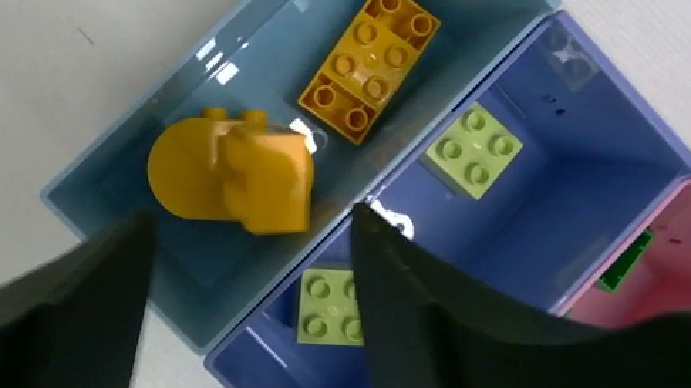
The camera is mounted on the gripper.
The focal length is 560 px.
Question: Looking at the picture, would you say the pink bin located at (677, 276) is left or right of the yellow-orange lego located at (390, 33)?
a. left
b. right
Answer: b

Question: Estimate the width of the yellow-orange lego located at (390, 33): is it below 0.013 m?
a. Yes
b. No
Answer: b

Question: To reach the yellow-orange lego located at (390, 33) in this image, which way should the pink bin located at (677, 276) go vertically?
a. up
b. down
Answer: a

